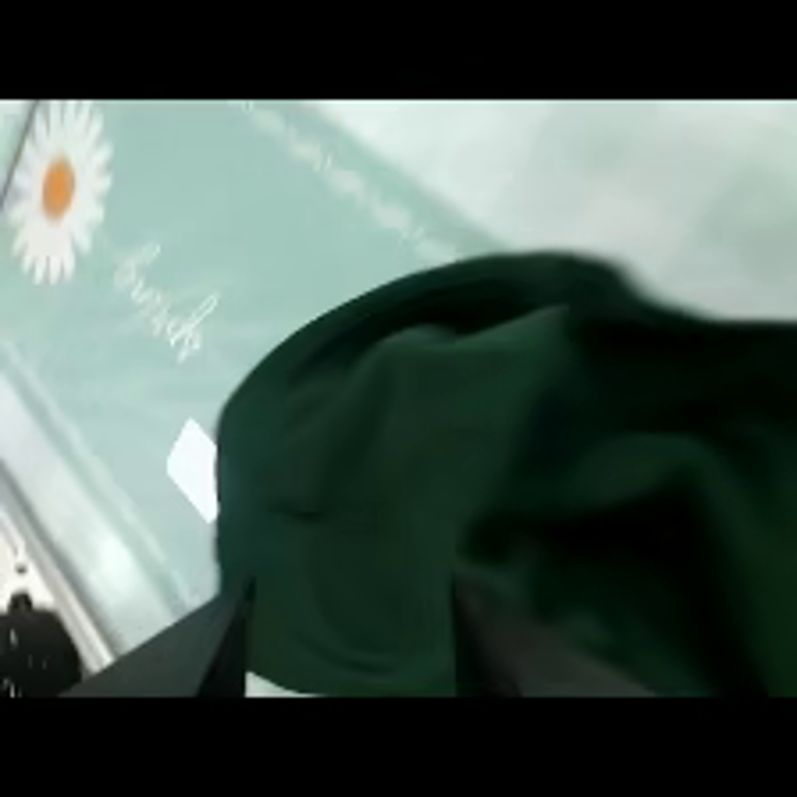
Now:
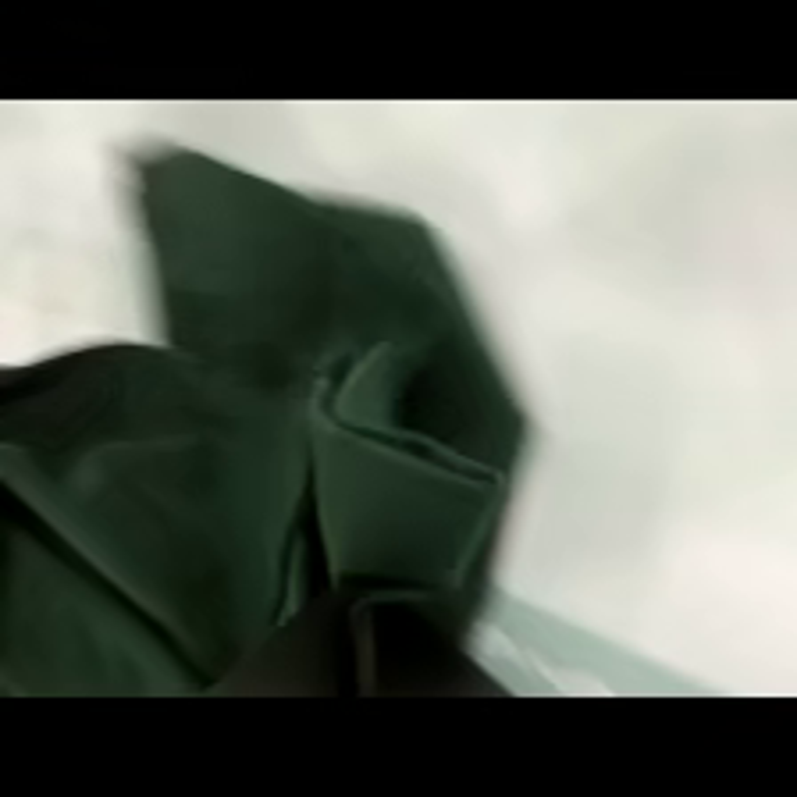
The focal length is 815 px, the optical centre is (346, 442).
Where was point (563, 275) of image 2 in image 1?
out of view
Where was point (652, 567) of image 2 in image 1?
out of view
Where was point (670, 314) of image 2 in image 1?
out of view
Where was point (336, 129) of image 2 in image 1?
out of view
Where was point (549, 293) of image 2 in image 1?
out of view
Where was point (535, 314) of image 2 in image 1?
out of view
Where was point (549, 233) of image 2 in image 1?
out of view
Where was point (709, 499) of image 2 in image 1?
out of view
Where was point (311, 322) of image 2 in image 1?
out of view
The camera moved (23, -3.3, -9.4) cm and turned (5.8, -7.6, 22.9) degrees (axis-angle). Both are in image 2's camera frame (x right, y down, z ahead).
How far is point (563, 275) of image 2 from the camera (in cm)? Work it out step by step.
In image 1: out of view, so can't triangulate
Depth by eye ≈ 21.7 cm
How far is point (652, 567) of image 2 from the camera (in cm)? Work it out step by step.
In image 1: out of view, so can't triangulate
Depth by eye ≈ 22.2 cm
